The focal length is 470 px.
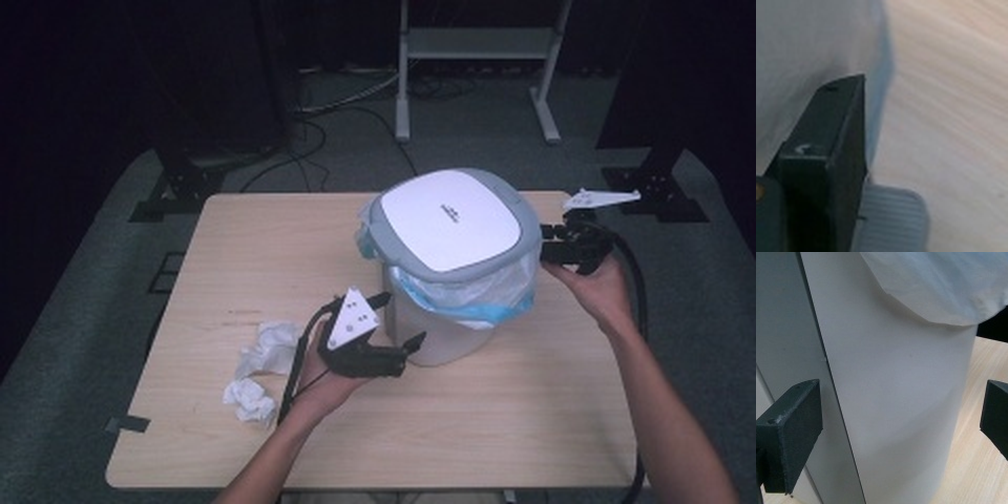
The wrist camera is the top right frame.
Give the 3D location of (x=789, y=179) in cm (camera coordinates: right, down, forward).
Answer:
(-1.4, 0.8, 7.3)

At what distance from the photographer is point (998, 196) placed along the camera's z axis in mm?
249

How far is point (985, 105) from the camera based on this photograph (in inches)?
11.20

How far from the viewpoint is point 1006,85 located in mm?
291

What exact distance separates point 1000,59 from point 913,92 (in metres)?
0.062

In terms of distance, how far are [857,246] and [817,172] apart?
5.77 inches

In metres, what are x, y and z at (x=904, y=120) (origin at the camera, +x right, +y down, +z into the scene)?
(0.014, -0.004, 0.286)

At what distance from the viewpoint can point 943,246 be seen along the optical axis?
0.238 m

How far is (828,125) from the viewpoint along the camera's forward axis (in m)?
0.081

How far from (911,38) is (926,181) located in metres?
0.113

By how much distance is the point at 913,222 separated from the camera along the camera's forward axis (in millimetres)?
215

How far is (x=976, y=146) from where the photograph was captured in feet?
0.881

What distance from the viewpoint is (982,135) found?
0.894 feet

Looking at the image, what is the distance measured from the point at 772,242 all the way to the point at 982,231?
0.637 feet

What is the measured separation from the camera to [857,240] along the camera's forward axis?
213 millimetres

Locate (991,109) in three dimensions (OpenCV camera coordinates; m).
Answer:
(0.066, -0.010, 0.282)

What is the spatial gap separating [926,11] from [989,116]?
10.4cm
